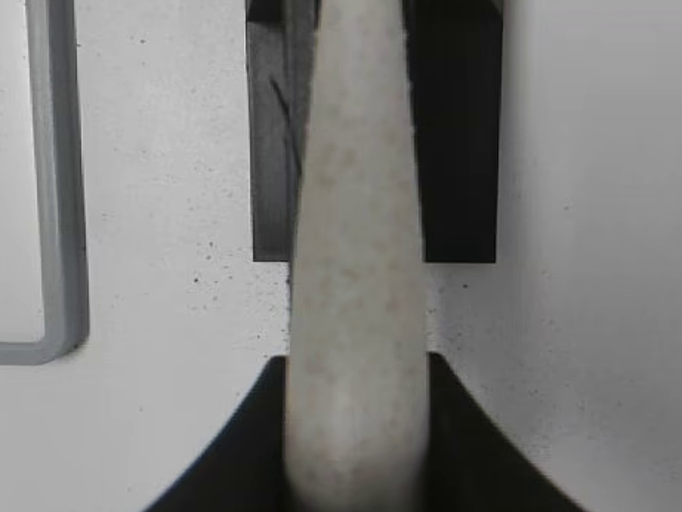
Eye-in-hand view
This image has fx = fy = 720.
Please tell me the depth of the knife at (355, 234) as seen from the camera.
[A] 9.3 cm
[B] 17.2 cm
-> [A] 9.3 cm
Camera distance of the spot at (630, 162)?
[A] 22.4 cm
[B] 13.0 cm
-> [A] 22.4 cm
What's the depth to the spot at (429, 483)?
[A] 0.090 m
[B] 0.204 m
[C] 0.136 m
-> [A] 0.090 m
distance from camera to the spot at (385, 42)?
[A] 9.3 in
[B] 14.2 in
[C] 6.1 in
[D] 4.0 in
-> [D] 4.0 in
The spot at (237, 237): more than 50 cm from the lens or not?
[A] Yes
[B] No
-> [B] No
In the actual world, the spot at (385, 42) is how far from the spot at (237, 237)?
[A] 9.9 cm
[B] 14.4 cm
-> [B] 14.4 cm
